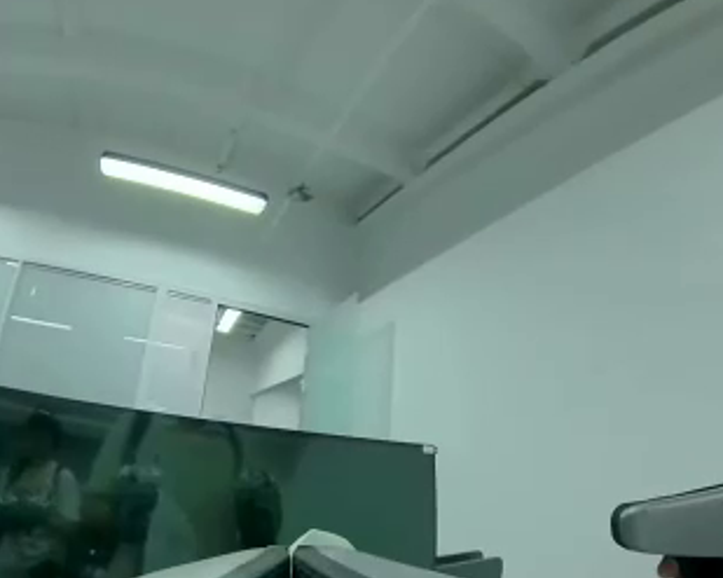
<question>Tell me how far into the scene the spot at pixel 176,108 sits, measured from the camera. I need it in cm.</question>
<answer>about 241.8 centimeters</answer>
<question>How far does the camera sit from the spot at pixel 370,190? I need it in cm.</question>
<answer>about 355.1 centimeters</answer>
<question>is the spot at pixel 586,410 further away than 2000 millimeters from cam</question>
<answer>no</answer>
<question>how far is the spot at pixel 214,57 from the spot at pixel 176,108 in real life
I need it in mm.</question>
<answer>about 525 millimeters</answer>
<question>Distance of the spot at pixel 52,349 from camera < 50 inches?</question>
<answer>no</answer>
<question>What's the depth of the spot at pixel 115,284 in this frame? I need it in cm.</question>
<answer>about 238.7 centimeters</answer>
